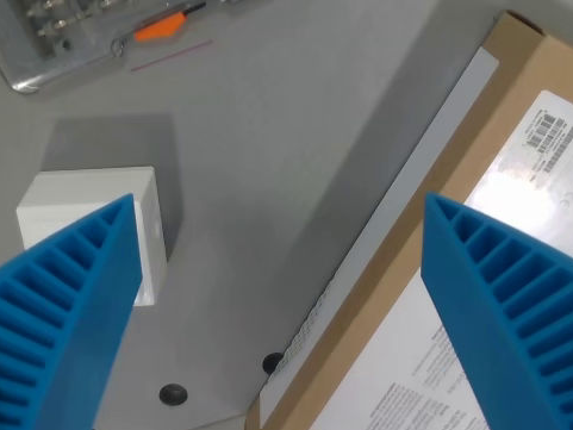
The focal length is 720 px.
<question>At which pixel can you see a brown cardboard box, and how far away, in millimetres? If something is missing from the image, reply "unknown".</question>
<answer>514,69, 324 mm</answer>
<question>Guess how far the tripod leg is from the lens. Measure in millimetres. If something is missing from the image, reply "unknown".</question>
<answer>unknown</answer>
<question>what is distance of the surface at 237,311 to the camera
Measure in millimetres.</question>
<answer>Somewhere near 437 mm.</answer>
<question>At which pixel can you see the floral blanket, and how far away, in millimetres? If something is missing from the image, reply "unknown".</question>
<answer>unknown</answer>
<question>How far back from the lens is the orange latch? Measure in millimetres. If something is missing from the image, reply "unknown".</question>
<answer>Estimated at 343 mm.</answer>
